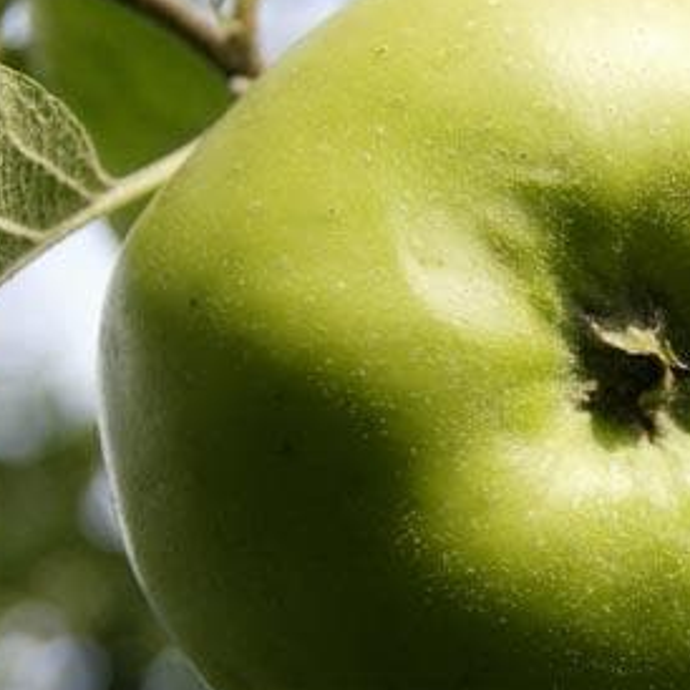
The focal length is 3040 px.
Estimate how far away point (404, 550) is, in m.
0.264
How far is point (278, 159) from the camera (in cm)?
26.9
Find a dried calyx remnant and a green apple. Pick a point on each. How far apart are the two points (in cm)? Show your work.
Dried calyx remnant: pixel (630, 371), depth: about 27.8 cm
Green apple: pixel (542, 386), depth: about 27.2 cm
Offset in the image plane: about 0.8 cm
Depth offset = 27.8 - 27.2 = 0.6 cm
Distance = sqrt(offset in the image plane^2 + depth offset^2) = sqrt(0.8^2 + 0.6^2) = 1.0 cm
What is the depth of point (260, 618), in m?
0.267
